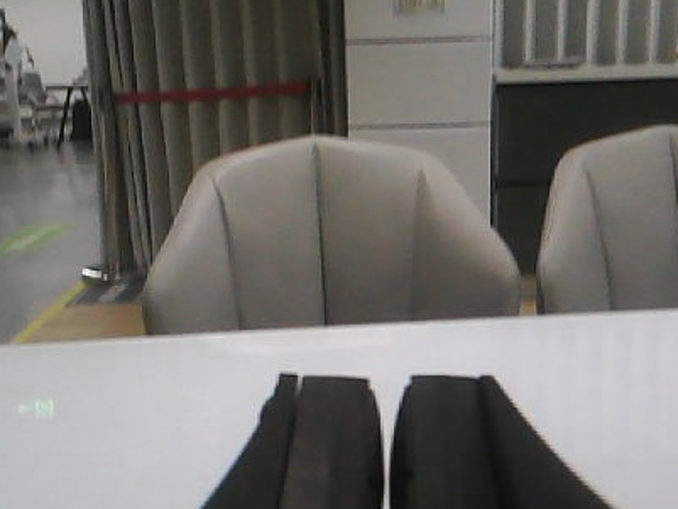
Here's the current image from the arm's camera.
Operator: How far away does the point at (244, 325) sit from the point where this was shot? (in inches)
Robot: 45.4 in from the camera.
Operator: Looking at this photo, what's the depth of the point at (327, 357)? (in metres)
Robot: Looks like 0.823 m.
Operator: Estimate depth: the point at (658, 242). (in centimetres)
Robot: I'd estimate 120.6 cm.
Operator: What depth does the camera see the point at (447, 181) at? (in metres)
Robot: 1.182 m from the camera.
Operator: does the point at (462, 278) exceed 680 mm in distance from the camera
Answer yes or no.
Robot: Yes.
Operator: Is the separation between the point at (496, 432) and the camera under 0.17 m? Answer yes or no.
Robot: Yes.
